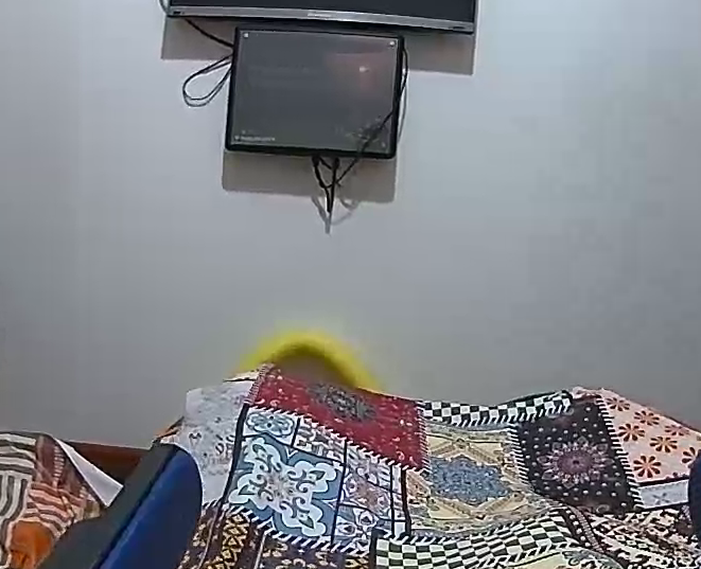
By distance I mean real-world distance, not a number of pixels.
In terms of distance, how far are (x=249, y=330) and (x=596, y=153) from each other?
98.8cm

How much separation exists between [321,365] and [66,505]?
0.811m

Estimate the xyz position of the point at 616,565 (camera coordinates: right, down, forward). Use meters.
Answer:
(0.230, 0.254, 0.508)

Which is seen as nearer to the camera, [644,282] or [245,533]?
[245,533]

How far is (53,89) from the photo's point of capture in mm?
1495

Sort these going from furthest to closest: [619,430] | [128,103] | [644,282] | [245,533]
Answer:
[644,282]
[128,103]
[619,430]
[245,533]

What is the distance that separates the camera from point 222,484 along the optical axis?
694 mm

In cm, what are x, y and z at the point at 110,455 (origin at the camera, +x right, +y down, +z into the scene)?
(-40.8, 28.3, 101.9)

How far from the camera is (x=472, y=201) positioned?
1576 millimetres

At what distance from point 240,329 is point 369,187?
18.74 inches

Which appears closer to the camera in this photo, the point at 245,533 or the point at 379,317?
the point at 245,533

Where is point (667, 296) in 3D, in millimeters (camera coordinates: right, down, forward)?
(863, 34, 1634)

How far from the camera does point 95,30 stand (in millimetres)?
1473

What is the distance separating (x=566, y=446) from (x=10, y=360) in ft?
4.749

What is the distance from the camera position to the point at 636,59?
1514 millimetres

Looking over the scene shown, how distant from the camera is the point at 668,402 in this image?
1.697m

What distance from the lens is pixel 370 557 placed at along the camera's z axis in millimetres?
631

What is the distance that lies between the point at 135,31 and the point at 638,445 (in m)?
1.430

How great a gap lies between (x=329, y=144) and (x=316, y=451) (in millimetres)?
872

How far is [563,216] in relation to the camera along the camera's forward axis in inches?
62.53

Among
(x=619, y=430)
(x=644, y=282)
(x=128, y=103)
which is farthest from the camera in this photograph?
(x=644, y=282)

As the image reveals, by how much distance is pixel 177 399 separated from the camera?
165.1 cm
